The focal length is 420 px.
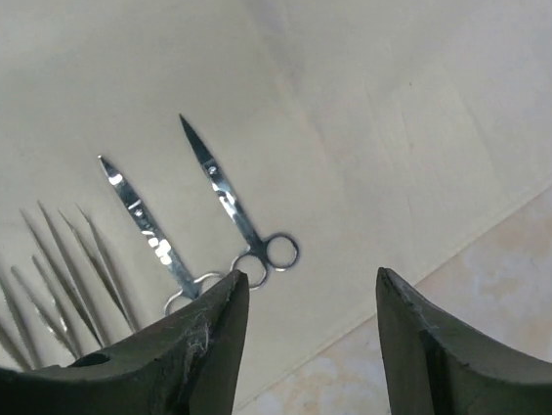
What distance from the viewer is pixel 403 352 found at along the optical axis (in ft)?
0.35

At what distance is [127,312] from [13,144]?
0.14 metres

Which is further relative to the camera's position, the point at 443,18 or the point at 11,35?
the point at 443,18

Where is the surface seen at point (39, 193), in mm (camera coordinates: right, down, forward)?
(-159, -9, 305)

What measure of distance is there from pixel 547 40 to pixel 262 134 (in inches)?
10.54

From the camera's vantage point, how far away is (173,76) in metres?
0.32

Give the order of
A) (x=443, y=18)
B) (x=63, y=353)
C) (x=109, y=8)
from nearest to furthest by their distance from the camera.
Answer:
1. (x=63, y=353)
2. (x=109, y=8)
3. (x=443, y=18)

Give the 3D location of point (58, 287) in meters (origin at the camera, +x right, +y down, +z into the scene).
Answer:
(-0.147, 0.054, 0.302)

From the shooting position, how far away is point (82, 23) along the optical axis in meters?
0.32

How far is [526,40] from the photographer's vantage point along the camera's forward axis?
0.35 metres

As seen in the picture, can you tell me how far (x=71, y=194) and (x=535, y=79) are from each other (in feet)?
1.25

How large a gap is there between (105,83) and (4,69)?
6.4 centimetres

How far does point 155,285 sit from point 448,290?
226mm

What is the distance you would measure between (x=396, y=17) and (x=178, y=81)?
18.0 centimetres

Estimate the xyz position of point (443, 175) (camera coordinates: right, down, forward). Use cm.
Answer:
(13.6, -2.6, 33.2)

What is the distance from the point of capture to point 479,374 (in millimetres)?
59

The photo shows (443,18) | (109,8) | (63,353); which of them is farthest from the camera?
(443,18)

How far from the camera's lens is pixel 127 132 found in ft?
1.03

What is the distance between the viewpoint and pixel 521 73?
0.34 m

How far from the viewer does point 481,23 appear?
34.4 cm

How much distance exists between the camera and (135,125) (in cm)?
31.4

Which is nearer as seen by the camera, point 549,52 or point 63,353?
point 63,353
